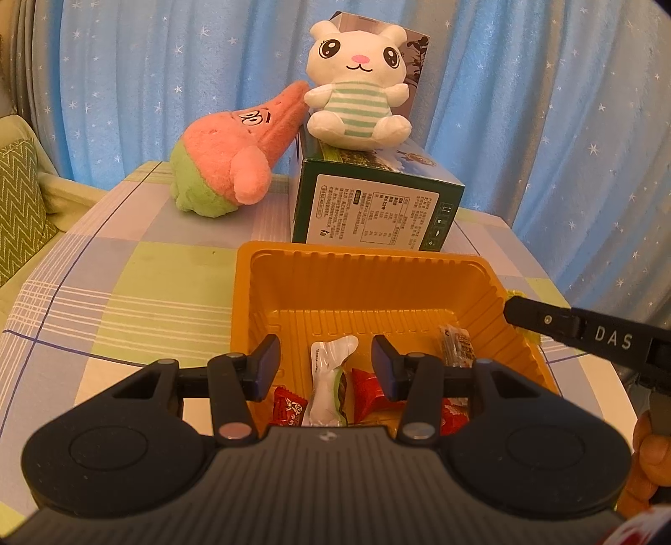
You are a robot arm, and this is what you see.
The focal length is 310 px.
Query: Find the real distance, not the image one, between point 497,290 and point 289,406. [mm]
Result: 240
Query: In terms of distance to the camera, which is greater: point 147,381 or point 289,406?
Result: point 289,406
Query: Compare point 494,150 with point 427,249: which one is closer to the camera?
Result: point 427,249
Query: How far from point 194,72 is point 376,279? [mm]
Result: 651
